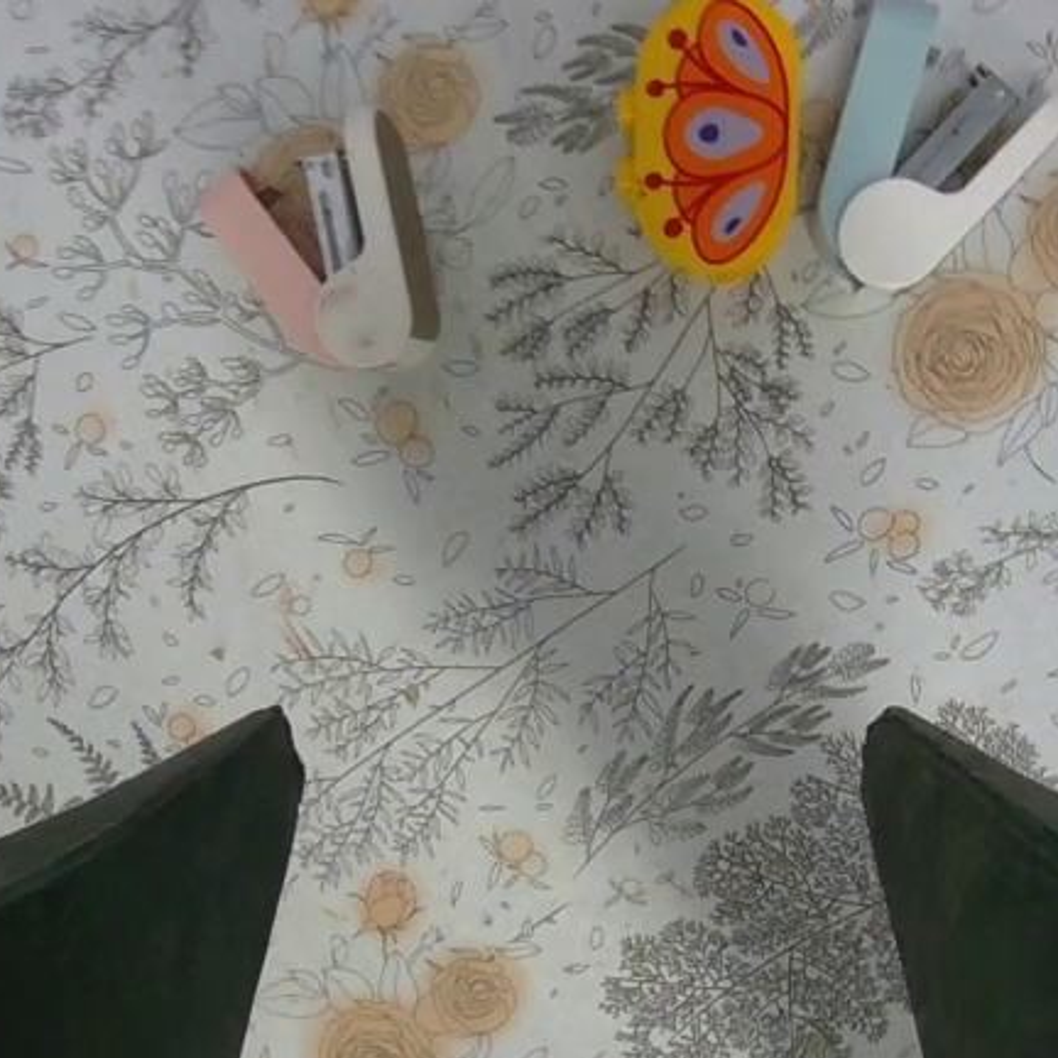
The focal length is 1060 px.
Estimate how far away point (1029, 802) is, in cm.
10.5
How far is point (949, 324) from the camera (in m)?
0.280
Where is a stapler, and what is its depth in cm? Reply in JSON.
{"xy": [339, 268], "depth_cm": 27.3}
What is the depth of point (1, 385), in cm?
31.4
